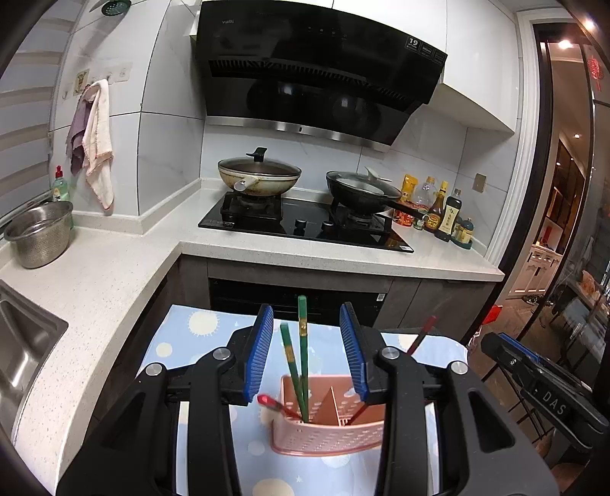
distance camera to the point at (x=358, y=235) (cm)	84.7
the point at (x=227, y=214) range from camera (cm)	78.3
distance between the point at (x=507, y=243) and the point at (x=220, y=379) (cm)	123.8
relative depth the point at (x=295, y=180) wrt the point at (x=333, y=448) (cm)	60.6
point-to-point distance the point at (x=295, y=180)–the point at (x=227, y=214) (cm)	27.5
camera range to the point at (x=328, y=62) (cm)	61.5
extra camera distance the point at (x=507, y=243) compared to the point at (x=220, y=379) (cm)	74.0
